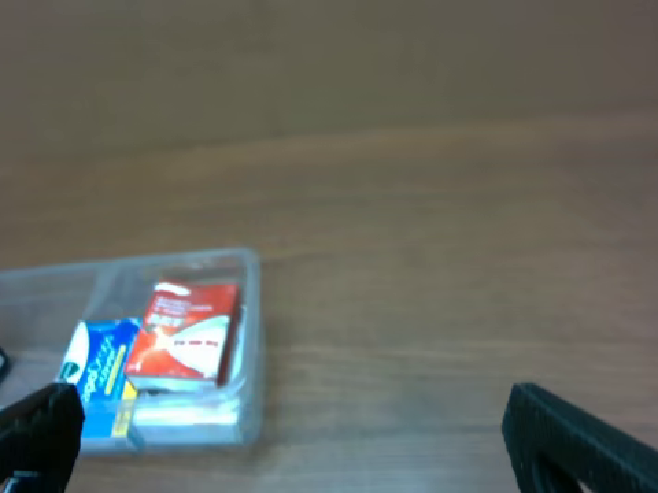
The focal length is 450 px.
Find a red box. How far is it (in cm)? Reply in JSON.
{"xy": [178, 348], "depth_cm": 32.9}
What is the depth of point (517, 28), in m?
0.55
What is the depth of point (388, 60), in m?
0.59
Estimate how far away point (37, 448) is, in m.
0.08
